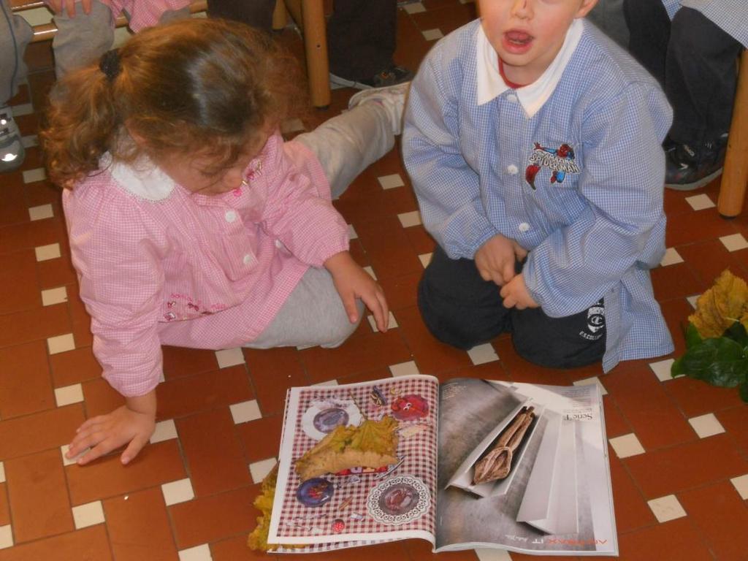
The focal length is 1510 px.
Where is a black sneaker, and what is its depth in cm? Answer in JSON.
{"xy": [375, 79], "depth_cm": 258.5}
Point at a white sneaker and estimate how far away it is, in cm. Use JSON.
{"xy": [386, 101], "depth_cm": 244.1}
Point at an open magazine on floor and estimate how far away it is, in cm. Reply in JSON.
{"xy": [444, 468], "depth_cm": 193.7}
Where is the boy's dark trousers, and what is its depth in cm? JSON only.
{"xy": [489, 318], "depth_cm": 210.5}
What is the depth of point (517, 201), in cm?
197.2
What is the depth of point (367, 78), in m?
2.583
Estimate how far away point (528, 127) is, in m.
1.881
